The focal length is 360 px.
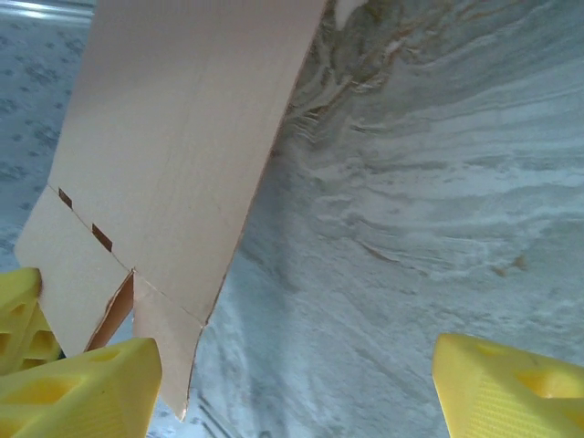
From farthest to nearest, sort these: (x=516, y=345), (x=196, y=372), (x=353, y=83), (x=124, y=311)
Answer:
(x=196, y=372) → (x=353, y=83) → (x=124, y=311) → (x=516, y=345)

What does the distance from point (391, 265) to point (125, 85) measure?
0.14 m

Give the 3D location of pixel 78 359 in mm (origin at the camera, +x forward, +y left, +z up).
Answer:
(79, 48, -31)

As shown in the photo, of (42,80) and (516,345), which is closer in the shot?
(516,345)

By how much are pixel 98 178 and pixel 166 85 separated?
5.4cm

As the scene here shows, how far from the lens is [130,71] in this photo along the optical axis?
0.15m

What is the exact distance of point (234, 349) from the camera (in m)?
0.38

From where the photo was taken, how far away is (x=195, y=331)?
4.20 inches

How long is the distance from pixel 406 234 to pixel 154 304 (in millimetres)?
99

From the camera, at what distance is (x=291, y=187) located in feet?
0.73

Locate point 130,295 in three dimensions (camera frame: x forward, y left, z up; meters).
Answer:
(0.130, 0.060, -0.028)

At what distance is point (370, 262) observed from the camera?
0.553 ft

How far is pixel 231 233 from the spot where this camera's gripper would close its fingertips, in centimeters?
3.7

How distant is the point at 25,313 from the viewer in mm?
157

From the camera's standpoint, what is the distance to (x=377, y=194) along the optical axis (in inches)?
6.20

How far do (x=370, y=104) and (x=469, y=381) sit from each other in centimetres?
11.4

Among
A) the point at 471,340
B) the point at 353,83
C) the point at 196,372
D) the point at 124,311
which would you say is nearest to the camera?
the point at 471,340

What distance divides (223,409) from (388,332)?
0.39 metres

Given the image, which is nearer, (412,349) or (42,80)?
(412,349)

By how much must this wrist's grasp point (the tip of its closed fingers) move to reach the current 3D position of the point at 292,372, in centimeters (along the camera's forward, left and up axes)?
(16.9, 0.2, -7.8)

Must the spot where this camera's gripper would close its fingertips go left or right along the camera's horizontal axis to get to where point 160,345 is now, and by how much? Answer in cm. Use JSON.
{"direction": "left", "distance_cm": 4.6}

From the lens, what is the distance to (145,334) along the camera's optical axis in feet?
0.41

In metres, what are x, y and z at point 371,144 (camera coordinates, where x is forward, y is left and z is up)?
(0.156, -0.034, 0.033)

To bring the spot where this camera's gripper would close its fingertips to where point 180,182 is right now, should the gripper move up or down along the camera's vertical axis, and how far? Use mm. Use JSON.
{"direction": "up", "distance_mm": 47}

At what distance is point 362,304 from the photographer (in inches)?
7.01

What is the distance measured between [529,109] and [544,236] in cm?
3.6
